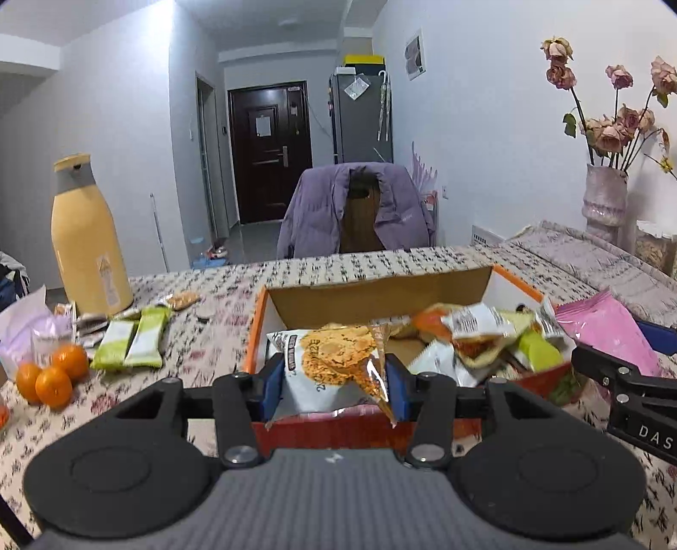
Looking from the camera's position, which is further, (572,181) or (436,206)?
(436,206)

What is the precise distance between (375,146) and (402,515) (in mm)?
3195

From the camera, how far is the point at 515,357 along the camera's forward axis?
0.27 meters

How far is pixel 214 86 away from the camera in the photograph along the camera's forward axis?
3.45 m

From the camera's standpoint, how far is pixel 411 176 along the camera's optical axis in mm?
2502

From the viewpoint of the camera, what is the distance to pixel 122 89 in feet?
6.48

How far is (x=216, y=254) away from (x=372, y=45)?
2960 mm

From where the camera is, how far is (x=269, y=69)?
3.90 meters

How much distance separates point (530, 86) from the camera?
91.2 centimetres

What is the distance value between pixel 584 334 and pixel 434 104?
2094 millimetres

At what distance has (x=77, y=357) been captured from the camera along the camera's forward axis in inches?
12.25

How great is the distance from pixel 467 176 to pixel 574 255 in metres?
1.11

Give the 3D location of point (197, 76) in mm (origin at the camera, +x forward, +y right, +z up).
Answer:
(2768, -1539, 2189)

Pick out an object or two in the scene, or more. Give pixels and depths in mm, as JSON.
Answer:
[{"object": "cracker packet", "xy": [334, 370], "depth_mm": 138}]

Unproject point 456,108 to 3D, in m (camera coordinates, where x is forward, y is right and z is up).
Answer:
(1.565, 0.675, 0.954)

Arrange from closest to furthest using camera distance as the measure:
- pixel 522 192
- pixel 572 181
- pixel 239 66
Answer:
pixel 572 181, pixel 522 192, pixel 239 66

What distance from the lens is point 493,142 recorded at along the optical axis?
4.223 ft

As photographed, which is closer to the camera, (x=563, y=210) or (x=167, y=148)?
(x=563, y=210)
